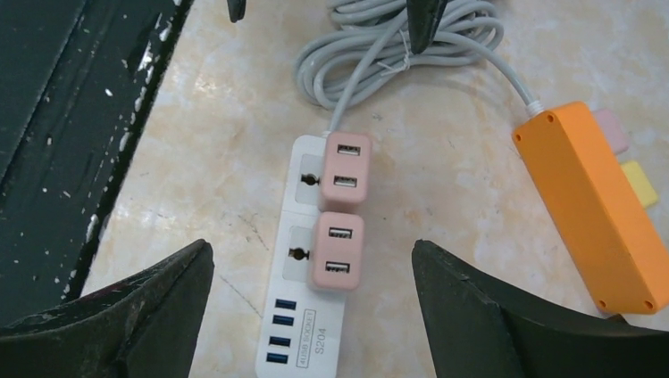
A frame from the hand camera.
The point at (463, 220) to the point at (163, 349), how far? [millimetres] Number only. 249
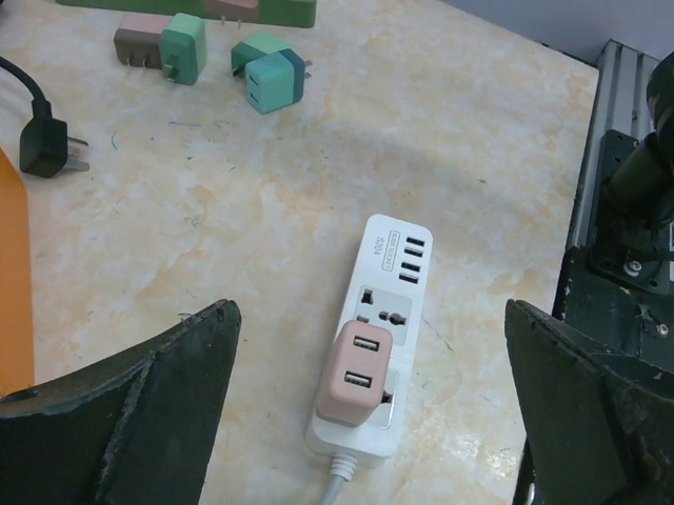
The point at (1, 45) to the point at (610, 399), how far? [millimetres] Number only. 507
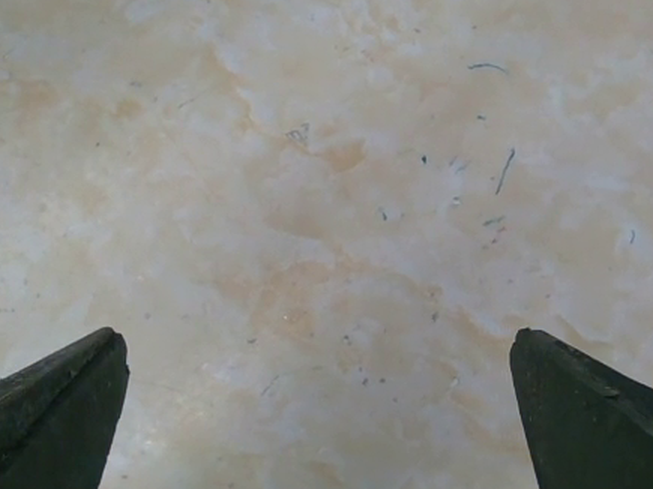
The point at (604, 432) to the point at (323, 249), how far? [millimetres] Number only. 213
